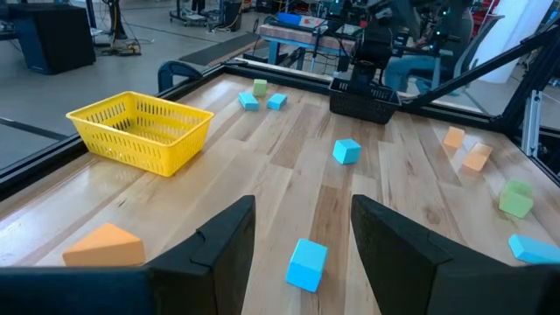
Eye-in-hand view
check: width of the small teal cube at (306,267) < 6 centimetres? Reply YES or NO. YES.
